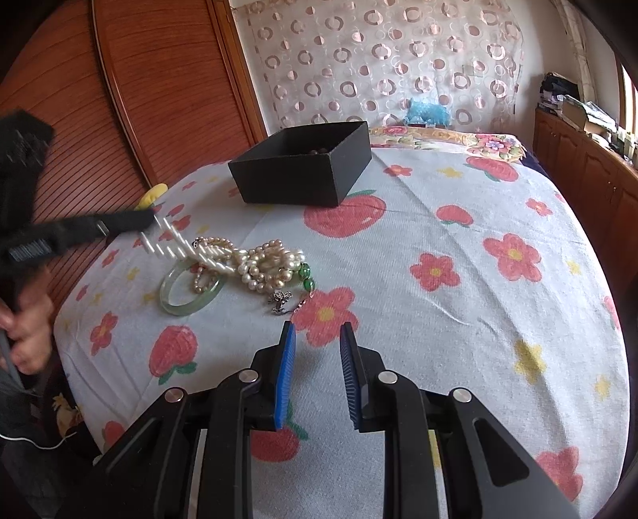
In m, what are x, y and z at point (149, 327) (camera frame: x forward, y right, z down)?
(0.174, -0.146, 0.050)

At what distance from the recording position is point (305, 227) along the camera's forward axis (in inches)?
8.76

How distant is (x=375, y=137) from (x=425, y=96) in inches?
36.22

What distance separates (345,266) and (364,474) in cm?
13.5

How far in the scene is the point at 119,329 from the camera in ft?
0.589

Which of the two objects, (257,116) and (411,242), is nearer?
(411,242)

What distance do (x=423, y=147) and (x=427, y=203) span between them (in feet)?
3.368

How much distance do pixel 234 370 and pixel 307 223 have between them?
144 millimetres

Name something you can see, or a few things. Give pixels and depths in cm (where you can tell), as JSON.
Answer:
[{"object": "patterned curtain", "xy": [379, 60]}, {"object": "small silver charm", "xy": [279, 300], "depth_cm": 16.4}, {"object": "strand", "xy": [181, 251]}, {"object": "open black box", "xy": [303, 164], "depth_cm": 21.1}, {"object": "pale green jade bangle", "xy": [190, 290]}, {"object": "wooden sliding door", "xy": [160, 80]}]

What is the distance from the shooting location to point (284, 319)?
156 mm

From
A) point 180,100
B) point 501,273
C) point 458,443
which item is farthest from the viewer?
point 180,100

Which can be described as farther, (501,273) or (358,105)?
(358,105)

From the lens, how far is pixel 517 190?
0.204 m

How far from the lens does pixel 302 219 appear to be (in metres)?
0.233

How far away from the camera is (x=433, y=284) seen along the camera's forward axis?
0.491 feet

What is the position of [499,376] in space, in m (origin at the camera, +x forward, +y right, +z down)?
(0.096, 0.098, 0.057)

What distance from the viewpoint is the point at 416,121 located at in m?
1.557

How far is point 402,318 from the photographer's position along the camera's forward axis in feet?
0.453
